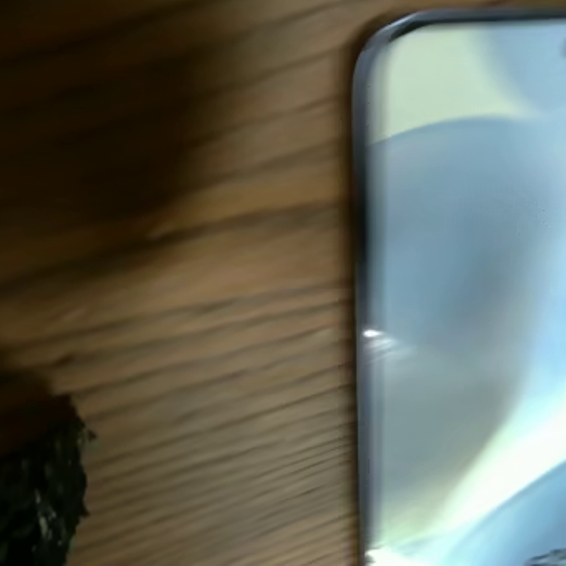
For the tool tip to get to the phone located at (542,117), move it 3.7 cm to the right, 5.4 cm up and 2.8 cm forward.
